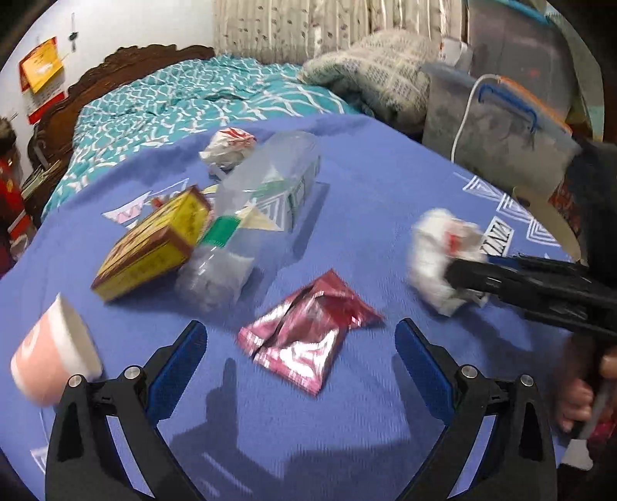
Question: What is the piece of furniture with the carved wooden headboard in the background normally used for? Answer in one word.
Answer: Sleeping

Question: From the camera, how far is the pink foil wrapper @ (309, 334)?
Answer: Approx. 133 mm.

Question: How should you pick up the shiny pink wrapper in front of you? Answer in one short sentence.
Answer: Pinch it gently by a raised fold, since it is thin and lies low on the cloth.

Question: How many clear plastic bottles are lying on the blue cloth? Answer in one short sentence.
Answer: There is one clear plastic bottle on the blue cloth.

